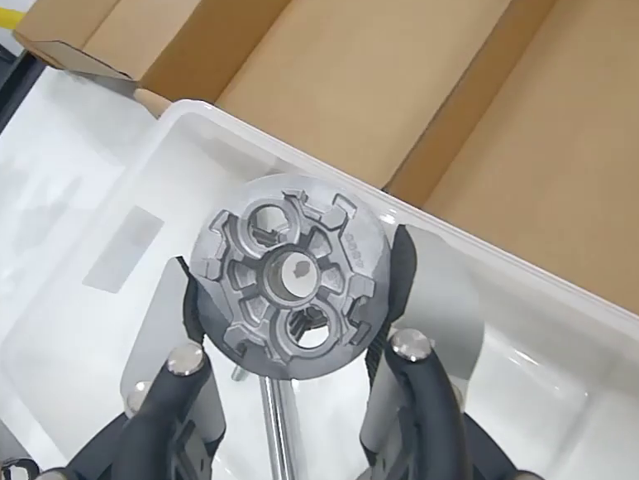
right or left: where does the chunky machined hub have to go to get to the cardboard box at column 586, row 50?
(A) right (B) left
A
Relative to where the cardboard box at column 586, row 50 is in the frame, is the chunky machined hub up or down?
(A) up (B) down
B
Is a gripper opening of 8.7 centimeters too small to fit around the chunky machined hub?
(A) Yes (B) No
B
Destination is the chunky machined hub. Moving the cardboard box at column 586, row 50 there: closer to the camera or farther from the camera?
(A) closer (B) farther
A
